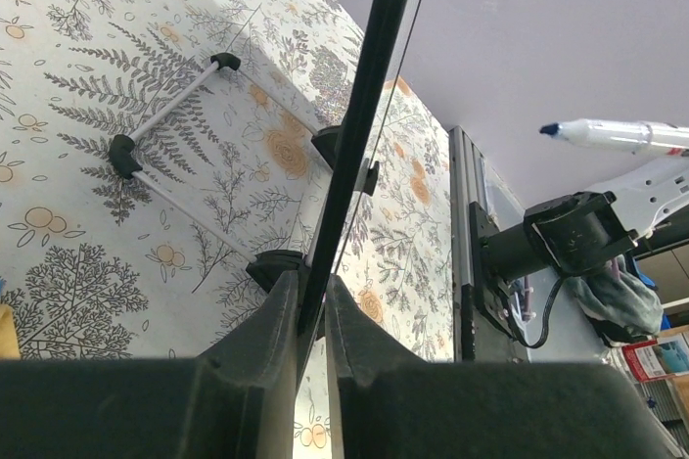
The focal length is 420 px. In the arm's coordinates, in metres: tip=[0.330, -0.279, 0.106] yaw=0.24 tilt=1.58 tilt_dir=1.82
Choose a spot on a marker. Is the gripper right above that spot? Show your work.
Marker: at (639, 136)
Spot straight below the gripper: (182, 363)
Gap right in the image ≈ 0.036 m
Gap up in the image ≈ 0.017 m
Image right, in the arm's axes = (cos(yaw), sin(yaw)) = (cos(0.24), sin(0.24)) = (0.971, 0.238)
Image up, in the arm's axes = (-sin(yaw), cos(yaw)) = (-0.238, 0.971)
Move = gap right × image right + gap up × image up = 0.036 × (0.971, 0.238) + 0.017 × (-0.238, 0.971) = (0.031, 0.025) m
Goal = tip + move = (0.330, -0.279) + (0.031, 0.025) = (0.361, -0.254) m
Length of the move = √(0.031² + 0.025²) = 0.040 m
Lined up (within 0.02 m)? 0.040 ≥ 0.02, so no
